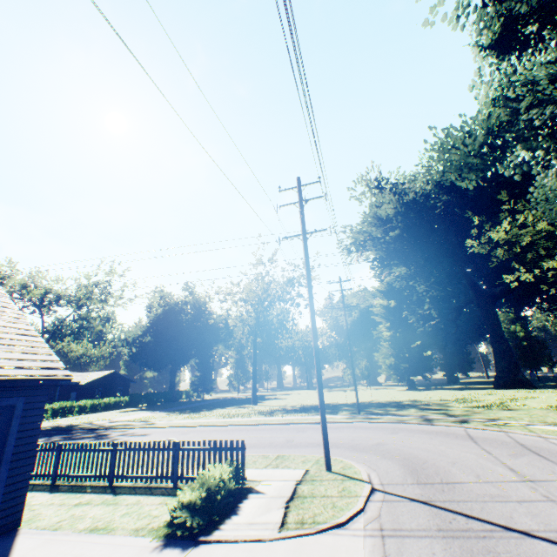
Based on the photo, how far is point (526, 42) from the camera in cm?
1470

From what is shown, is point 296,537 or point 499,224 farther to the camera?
point 499,224

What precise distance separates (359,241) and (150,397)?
159ft

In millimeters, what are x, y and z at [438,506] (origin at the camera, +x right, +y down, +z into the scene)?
(3727, 5332, 6500)

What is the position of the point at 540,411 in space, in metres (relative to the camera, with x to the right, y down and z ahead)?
(16.96, 8.61, 18.06)

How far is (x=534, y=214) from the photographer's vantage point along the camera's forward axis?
1980 centimetres

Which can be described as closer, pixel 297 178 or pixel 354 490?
pixel 354 490

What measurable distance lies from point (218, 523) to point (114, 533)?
2394 mm

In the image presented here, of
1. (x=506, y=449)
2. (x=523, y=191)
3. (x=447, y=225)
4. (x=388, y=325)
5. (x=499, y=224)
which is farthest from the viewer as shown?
(x=388, y=325)

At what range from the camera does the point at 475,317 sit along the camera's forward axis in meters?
49.4

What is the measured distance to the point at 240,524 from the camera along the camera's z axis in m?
6.14

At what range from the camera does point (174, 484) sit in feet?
29.5

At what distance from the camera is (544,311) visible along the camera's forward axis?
36.5 metres

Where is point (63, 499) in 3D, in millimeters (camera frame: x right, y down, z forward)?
(-6572, 6758, 8531)

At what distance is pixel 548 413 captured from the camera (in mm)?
16938

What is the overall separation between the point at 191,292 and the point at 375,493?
192 ft

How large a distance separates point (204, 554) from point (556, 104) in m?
21.2

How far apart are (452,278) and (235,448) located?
41.7 m

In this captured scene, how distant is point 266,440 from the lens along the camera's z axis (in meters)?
15.0

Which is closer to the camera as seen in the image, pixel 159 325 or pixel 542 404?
pixel 542 404

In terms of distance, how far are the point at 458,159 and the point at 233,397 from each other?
60404mm

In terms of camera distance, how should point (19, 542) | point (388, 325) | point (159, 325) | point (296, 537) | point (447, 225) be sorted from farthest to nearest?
point (159, 325), point (388, 325), point (447, 225), point (19, 542), point (296, 537)

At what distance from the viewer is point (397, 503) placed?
22.3 feet
